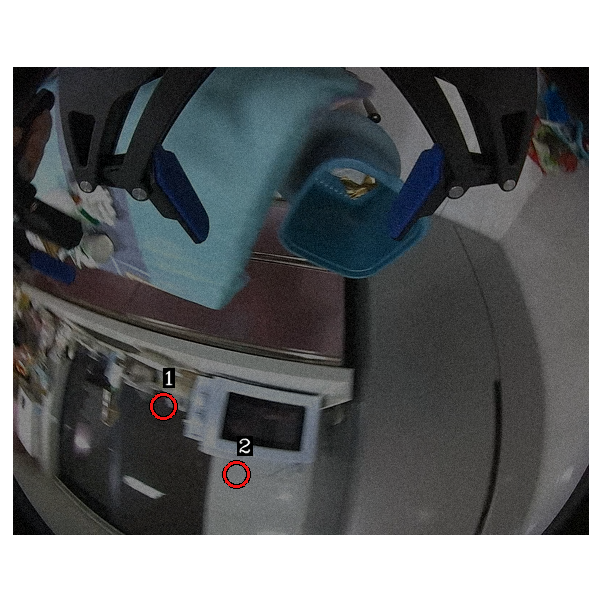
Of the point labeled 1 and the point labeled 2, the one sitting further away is the point labeled 1.
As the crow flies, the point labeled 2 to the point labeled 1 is 58.6 cm.
